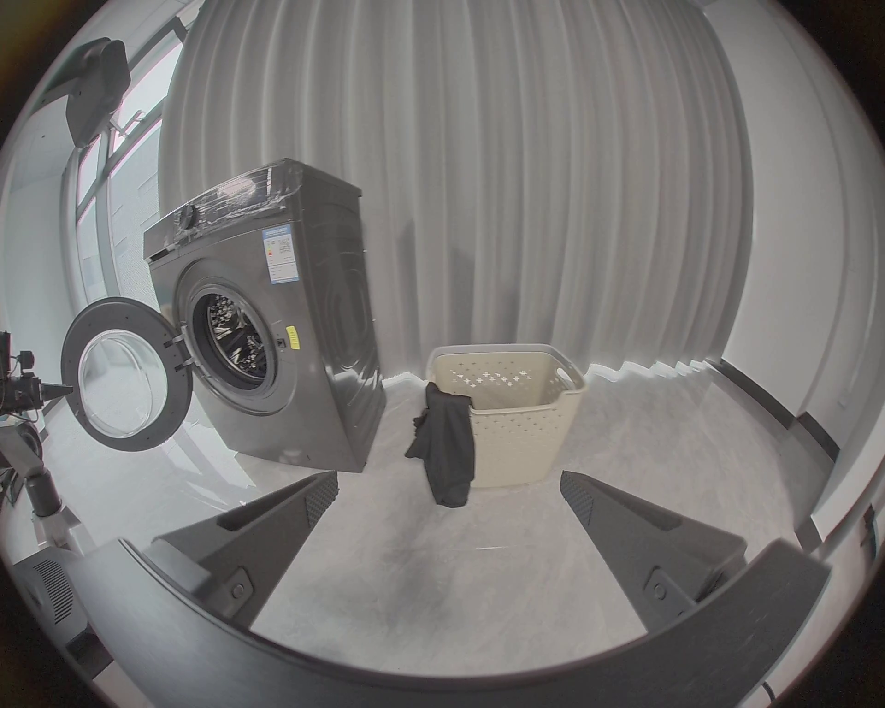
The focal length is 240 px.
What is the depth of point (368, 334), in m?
0.795
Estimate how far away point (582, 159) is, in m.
0.688
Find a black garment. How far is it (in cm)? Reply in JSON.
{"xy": [444, 436], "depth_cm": 47.7}
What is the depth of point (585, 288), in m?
0.956
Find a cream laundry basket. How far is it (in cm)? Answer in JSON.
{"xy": [523, 389], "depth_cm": 76.3}
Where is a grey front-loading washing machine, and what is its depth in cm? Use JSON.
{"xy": [259, 264], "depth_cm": 39.2}
